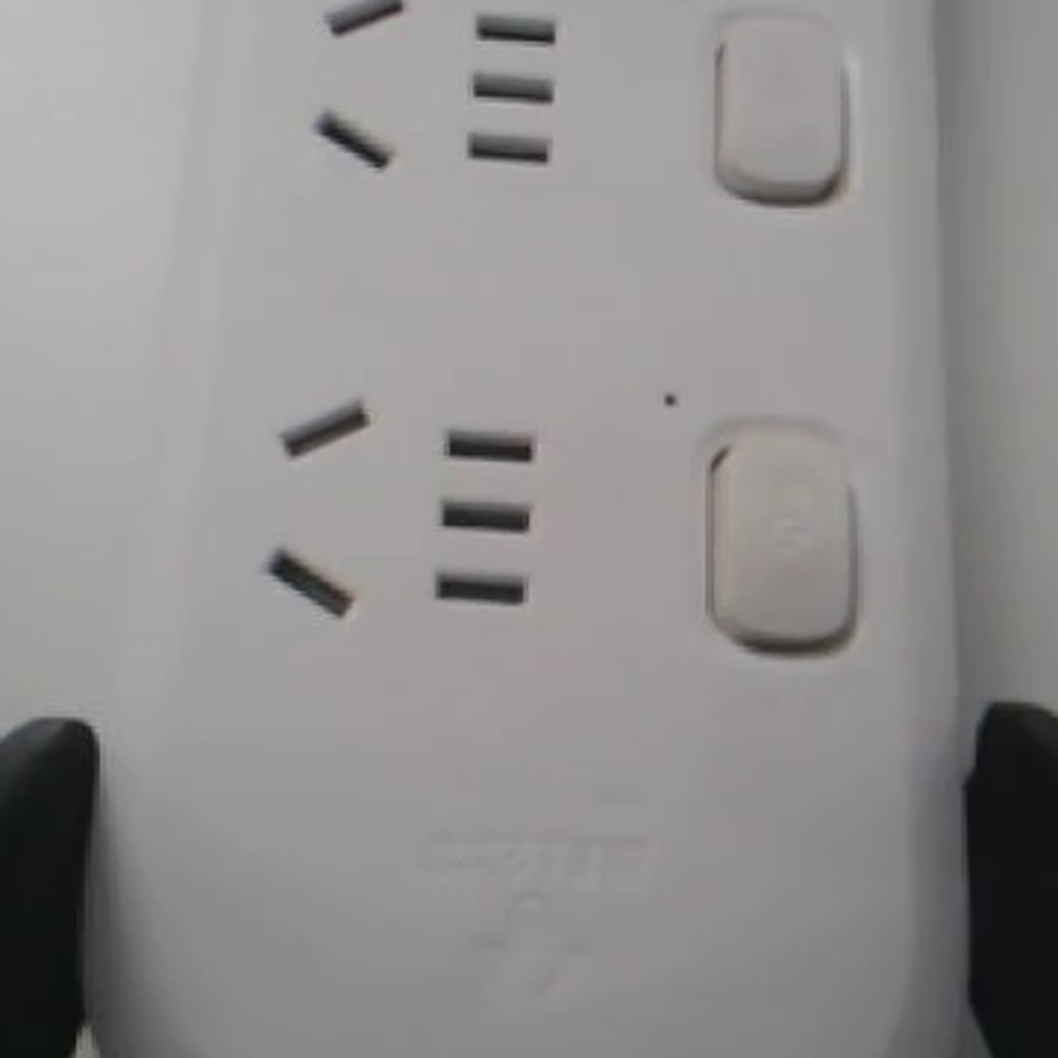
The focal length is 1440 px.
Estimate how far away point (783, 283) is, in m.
0.126
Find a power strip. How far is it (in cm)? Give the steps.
Location: (533, 827)
Endpoints: (151, 515), (944, 515)
Span in the image = 944 − 151 = 793 px
Real span ≈ 6.6 cm
Distance from the camera = focal length × real span ÷ span in the image = 1440 × 6.6 ÷ 793 = 12.0 cm
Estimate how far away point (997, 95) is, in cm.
17.0
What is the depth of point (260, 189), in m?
0.126
